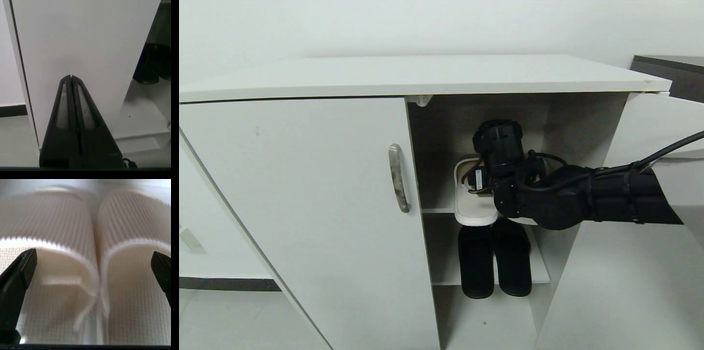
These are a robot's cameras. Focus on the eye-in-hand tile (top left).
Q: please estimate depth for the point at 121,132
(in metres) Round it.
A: 0.53 metres
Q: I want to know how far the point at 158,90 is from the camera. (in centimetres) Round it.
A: 61 centimetres
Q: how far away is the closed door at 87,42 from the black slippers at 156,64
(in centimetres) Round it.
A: 30 centimetres
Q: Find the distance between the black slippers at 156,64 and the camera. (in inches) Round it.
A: 19 inches
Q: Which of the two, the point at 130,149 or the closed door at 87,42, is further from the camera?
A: The point at 130,149
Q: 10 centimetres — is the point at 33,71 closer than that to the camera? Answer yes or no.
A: No
